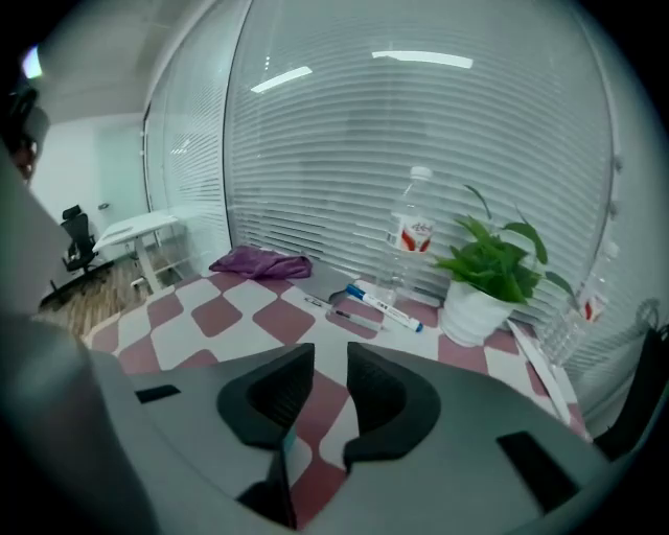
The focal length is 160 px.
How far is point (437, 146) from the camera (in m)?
0.222
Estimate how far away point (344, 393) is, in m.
0.137
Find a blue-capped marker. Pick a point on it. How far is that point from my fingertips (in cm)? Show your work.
Where the fingertips would meet: pixel (323, 339), depth: about 10.7 cm
Blue-capped marker: pixel (410, 322), depth: about 22.0 cm
Ahead = object depth - fingertip depth = 22.0 - 10.7 = 11.3 cm
Right of the fingertips: about 12.4 cm
Down from the fingertips: about 3.5 cm
Straight-line distance = sqrt(ahead^2 + right^2 + down^2) = sqrt(11.3^2 + 12.4^2 + 3.5^2) = 17.1 cm
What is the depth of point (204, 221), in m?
0.625
